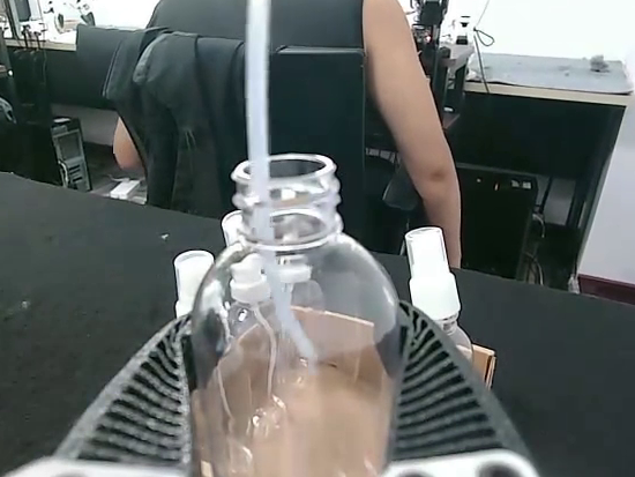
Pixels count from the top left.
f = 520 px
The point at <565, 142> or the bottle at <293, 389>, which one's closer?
The bottle at <293, 389>
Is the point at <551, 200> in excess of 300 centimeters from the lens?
No
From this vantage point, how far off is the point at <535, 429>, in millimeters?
About 326 millimeters
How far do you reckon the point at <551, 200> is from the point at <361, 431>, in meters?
About 1.85 meters
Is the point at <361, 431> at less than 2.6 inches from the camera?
No
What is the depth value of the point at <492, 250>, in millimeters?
About 1747 millimeters
